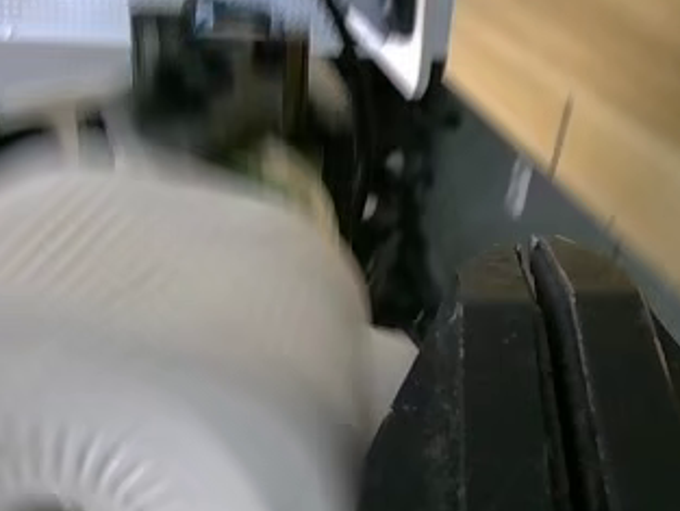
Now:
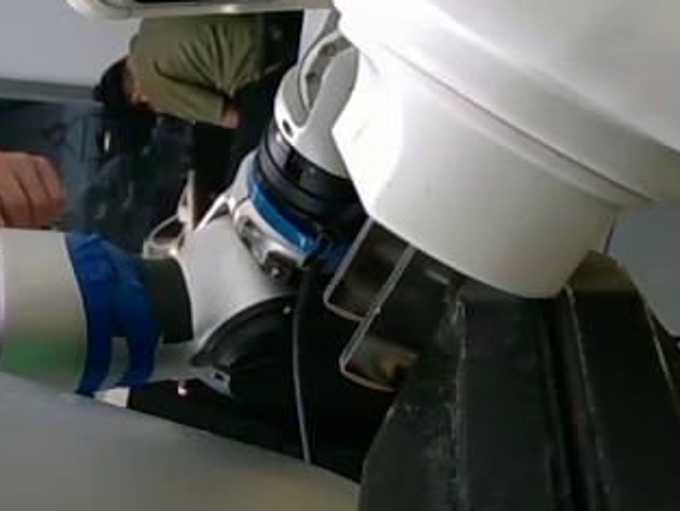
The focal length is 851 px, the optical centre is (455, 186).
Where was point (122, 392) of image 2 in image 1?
out of view
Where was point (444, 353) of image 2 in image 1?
on the gripper
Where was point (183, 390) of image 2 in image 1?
hidden
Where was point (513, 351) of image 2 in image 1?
on the gripper
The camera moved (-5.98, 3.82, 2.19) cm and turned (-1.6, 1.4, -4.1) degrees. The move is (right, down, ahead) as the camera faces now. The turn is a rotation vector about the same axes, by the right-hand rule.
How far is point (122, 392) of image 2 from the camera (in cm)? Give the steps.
In image 1: out of view, so can't triangulate
Depth by eye ≈ 36.1 cm
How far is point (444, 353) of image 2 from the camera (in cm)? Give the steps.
In image 1: it moves with the camera, so can't triangulate
Depth by eye ≈ 7.1 cm
